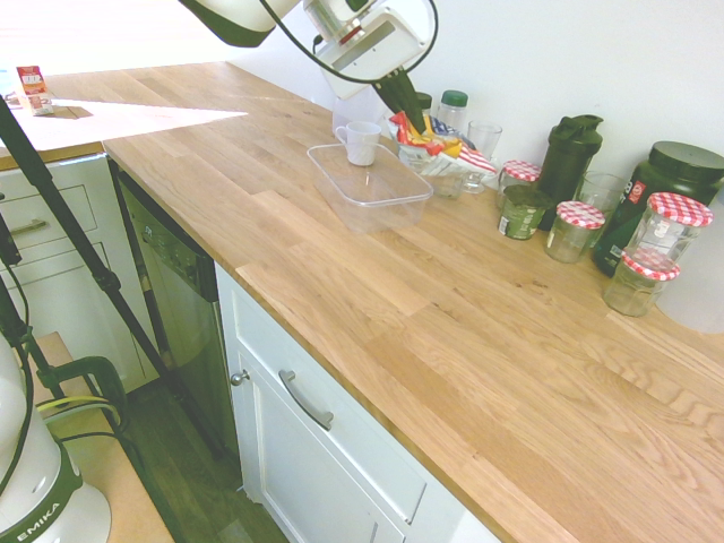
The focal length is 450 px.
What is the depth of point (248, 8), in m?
0.498
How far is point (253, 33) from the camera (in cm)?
52.8
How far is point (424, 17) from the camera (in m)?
0.550
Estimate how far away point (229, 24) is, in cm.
50.7
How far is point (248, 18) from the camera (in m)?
0.508
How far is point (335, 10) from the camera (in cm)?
56.2
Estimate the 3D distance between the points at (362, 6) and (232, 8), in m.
0.155
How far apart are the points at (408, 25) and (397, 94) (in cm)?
11.0
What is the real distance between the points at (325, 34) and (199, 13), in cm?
17.3
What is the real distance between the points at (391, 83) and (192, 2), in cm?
27.3
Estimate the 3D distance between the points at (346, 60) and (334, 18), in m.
0.076
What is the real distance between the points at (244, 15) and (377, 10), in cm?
15.8
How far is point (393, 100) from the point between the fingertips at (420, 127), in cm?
5.8
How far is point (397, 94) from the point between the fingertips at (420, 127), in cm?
6.2
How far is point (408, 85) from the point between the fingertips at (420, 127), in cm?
6.4
